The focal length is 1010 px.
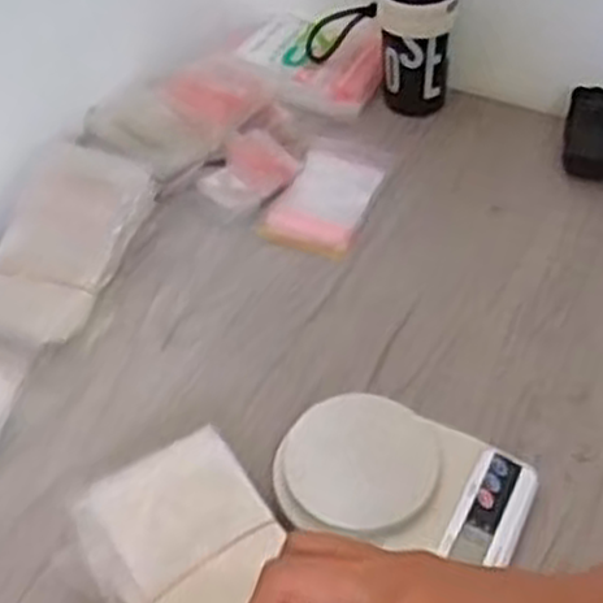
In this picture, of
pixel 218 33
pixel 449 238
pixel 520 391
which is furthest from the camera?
pixel 218 33

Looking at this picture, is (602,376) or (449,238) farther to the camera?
(449,238)

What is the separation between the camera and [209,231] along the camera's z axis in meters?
0.97

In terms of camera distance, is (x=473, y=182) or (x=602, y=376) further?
(x=473, y=182)

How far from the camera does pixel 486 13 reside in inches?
41.16

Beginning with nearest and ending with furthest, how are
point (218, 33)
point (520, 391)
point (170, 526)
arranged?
point (170, 526) → point (520, 391) → point (218, 33)

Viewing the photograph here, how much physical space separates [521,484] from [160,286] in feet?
1.21

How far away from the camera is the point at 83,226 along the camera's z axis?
2.994ft

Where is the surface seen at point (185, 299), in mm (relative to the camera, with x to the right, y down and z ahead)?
(-107, -3, 936)

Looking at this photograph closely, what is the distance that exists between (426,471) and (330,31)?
0.55 meters

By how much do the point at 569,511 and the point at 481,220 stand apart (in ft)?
1.05

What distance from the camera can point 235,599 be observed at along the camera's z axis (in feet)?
2.12

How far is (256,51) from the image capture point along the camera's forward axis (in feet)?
3.77

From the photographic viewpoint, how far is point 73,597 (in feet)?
2.40

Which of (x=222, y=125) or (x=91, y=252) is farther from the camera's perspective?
(x=222, y=125)

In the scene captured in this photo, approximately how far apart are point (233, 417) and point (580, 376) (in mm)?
292

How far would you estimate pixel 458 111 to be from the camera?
110.8cm

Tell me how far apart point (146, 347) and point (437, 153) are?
1.234ft

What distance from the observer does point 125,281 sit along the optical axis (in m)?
0.95

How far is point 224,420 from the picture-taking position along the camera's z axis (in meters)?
0.85

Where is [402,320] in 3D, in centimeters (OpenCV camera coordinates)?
(8.9, 1.6, 90.5)

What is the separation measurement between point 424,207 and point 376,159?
84 mm

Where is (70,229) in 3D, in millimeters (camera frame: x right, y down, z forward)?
(-208, -65, 909)
